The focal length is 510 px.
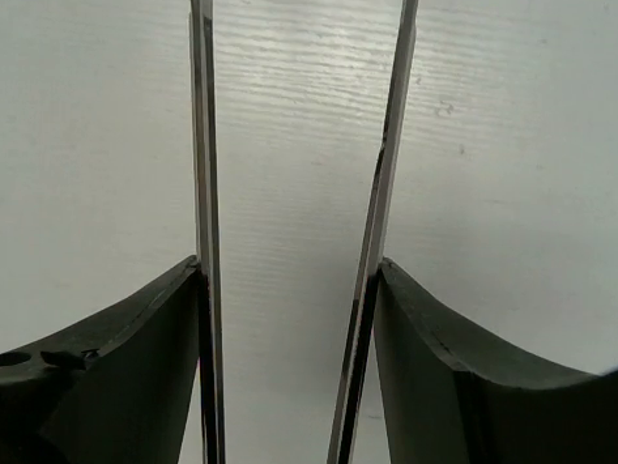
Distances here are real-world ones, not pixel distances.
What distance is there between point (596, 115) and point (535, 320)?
0.113 meters

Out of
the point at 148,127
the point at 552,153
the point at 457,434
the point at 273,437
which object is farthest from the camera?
the point at 273,437

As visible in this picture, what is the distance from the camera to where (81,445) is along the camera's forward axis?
7.0 cm

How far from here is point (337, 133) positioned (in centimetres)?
27.6

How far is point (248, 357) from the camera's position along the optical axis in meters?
0.301

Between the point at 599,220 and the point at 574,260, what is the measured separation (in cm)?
2.5

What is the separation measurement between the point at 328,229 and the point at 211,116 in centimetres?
9.0

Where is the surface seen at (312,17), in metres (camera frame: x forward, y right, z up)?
(0.267, 0.002, 0.114)

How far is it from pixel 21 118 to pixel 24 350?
257mm

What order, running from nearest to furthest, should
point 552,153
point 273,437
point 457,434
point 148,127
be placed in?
point 457,434 → point 552,153 → point 148,127 → point 273,437

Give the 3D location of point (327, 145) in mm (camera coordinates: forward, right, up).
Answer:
(277, 10, 47)

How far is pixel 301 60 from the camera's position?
10.68 inches

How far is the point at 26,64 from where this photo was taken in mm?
287

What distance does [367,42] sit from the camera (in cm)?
26.6

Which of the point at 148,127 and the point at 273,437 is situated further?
the point at 273,437

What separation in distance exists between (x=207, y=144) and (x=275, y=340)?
118 millimetres

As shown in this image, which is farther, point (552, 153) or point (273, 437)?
point (273, 437)

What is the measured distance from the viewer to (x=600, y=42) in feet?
0.834

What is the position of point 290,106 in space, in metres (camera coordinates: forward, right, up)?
(0.276, -0.010, 0.068)

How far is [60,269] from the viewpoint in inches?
12.01

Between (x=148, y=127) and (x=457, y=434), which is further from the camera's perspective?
(x=148, y=127)

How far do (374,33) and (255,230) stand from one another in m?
0.124

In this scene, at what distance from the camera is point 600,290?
27.4cm
